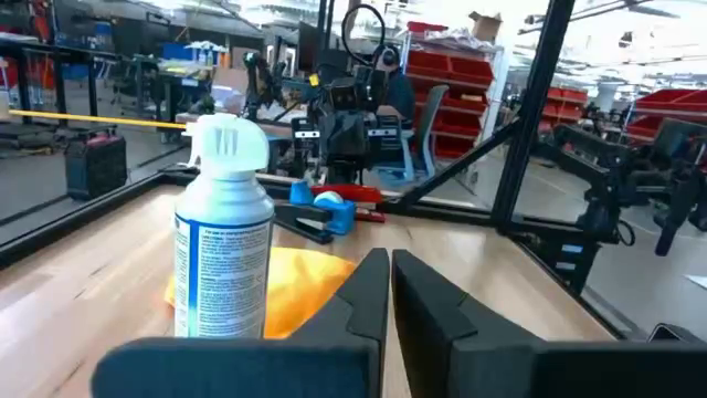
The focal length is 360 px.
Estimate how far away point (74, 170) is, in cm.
256.0
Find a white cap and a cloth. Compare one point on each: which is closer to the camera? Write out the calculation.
White cap: pixel (229, 139), depth ≈ 23.6 cm
Cloth: pixel (307, 274), depth ≈ 42.6 cm
Depths: 23.6 < 42.6
Closer: white cap
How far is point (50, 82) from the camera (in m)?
3.849
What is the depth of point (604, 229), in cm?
79.7
